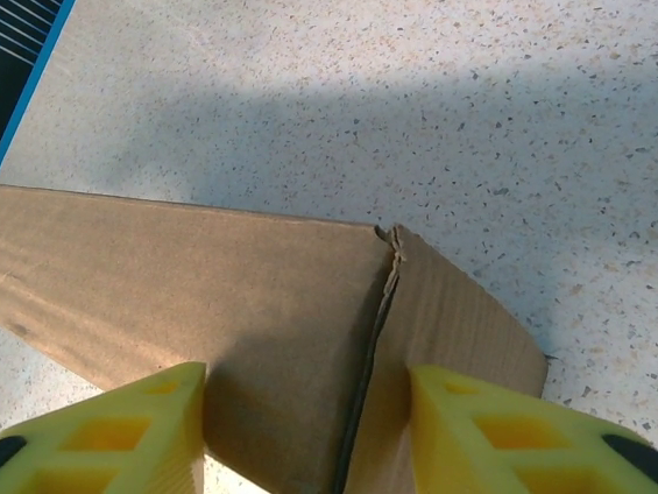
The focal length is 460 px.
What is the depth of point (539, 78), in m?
0.240
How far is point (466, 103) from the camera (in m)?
0.261
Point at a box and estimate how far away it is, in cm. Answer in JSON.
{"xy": [308, 316], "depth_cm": 9.2}
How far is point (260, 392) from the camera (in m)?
0.090
